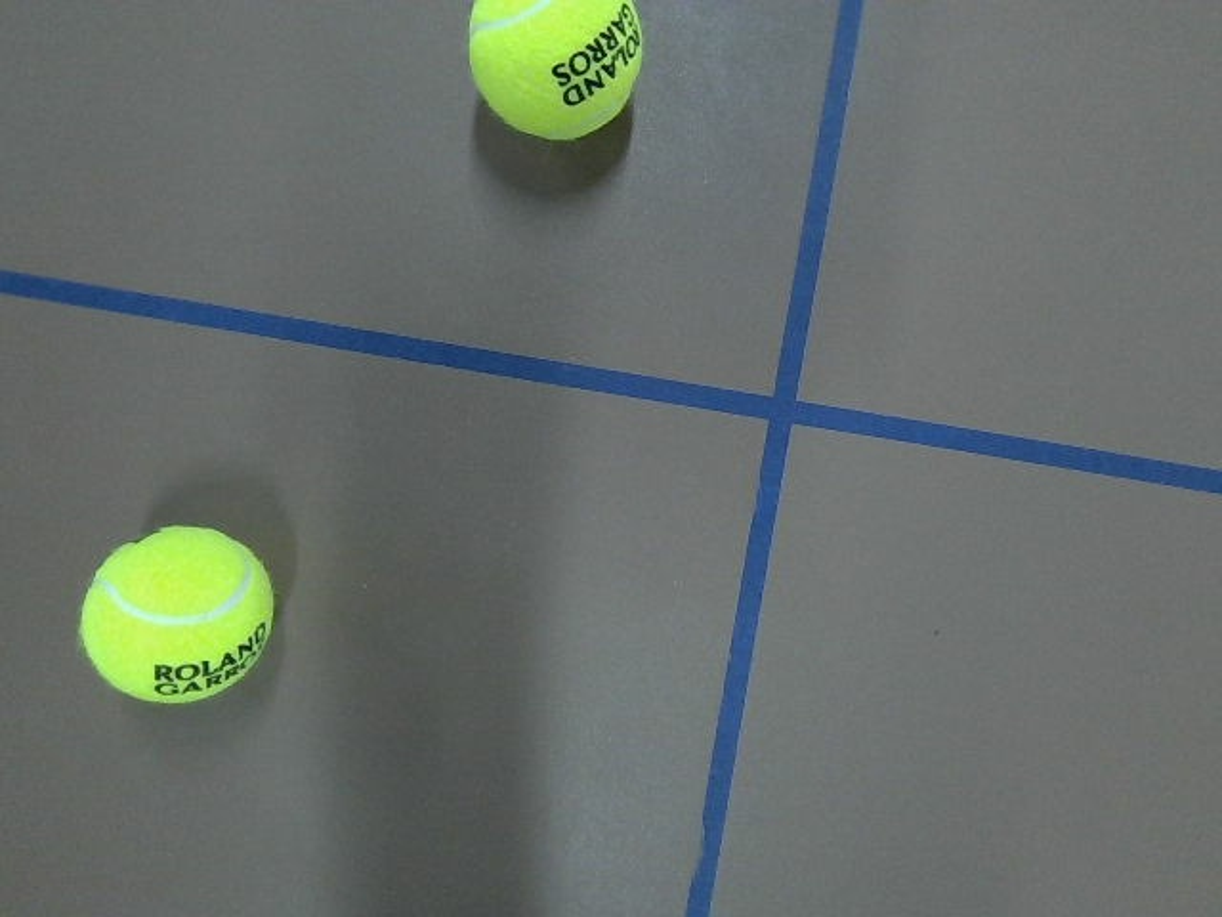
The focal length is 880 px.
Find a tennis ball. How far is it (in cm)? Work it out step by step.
Pixel: (176, 612)
Opposite edges: (176, 528), (176, 702)
Span in pixels = 702 - 528 = 174 px
Real span: about 6.6 cm
Depth = focal length * real span / span in pixels = 880 * 6.6 / 174 = 33.4 cm
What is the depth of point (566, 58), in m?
0.323
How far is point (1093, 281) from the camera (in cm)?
38.3
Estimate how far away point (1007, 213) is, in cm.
38.3
